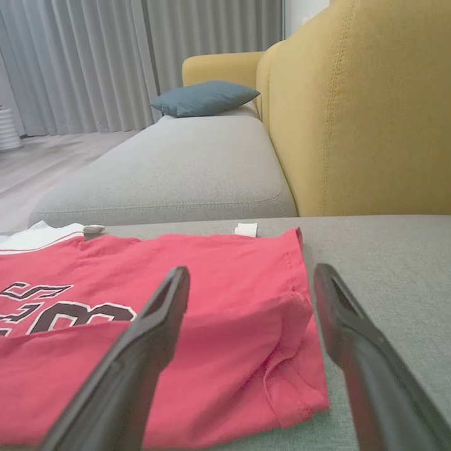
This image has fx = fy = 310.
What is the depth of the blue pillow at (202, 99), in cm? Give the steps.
Actual size ≈ 52.5 cm
Opposite edges: (158, 109), (251, 89)
Apparent size = sqrt((251 - 158)^2 + (109 - 89)^2) = 95 px
Depth = focal length * actual size / apparent size = 310 * 52.5 / 95 = 171.3 cm
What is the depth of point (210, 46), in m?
3.18
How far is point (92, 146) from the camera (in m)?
2.85
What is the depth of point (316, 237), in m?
0.37
